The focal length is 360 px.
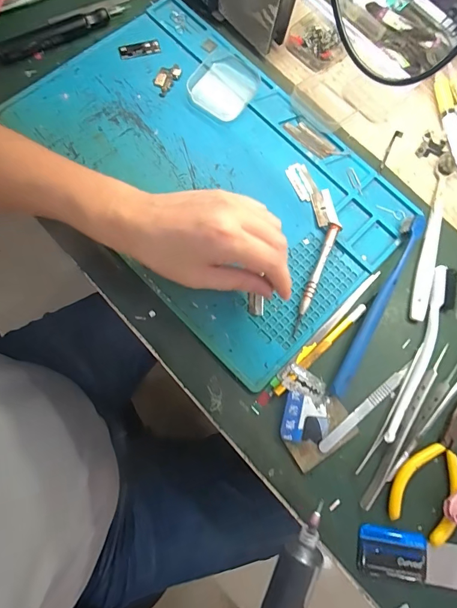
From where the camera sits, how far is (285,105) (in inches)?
14.94

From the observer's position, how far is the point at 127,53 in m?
0.385

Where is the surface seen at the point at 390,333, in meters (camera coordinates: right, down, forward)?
(0.152, 0.026, 0.343)

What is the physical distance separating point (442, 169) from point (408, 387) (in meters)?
0.225

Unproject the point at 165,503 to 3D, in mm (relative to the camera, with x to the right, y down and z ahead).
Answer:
(-96, 302, 561)

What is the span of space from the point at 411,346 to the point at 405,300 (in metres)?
0.044

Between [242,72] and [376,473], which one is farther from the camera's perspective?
[242,72]

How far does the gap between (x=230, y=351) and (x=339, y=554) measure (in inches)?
7.18

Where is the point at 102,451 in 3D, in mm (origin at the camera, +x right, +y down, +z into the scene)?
(-146, 170, 422)

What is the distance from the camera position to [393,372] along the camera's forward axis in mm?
331

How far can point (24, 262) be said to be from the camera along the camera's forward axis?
42.57 inches

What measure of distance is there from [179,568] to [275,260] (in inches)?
19.20

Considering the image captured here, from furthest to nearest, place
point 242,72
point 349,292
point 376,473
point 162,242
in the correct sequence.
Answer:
1. point 242,72
2. point 349,292
3. point 376,473
4. point 162,242

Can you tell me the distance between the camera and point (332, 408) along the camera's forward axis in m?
0.318

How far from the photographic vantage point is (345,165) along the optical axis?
369 mm

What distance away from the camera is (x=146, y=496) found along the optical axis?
1.873 ft

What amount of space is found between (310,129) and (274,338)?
22.5 centimetres

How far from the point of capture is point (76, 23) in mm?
379

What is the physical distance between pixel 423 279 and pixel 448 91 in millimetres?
220

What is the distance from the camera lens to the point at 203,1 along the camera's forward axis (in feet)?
1.285

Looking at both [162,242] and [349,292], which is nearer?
[162,242]

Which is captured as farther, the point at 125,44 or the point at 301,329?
the point at 125,44

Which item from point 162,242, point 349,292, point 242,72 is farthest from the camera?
point 242,72
